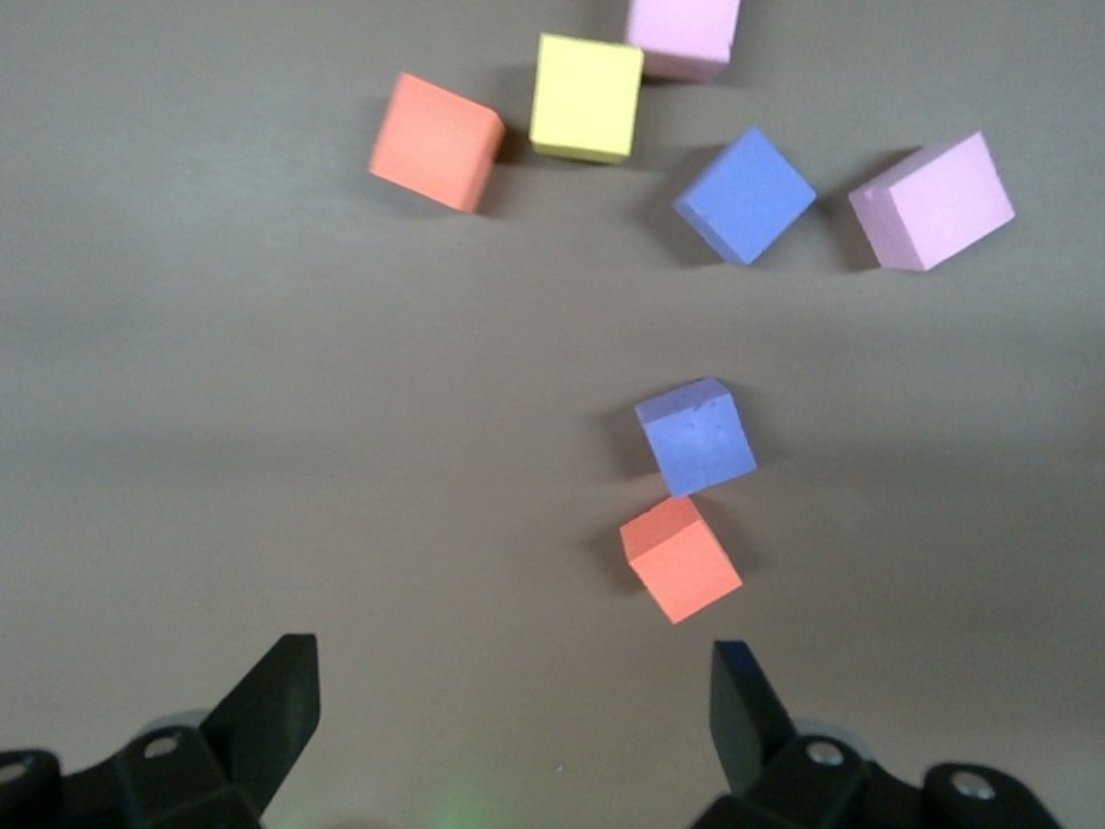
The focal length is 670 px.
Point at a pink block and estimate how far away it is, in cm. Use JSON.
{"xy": [941, 199], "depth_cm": 41.4}
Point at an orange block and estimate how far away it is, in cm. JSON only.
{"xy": [439, 139], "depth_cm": 40.8}
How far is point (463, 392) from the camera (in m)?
0.508
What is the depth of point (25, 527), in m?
0.538
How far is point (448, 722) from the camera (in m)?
0.584
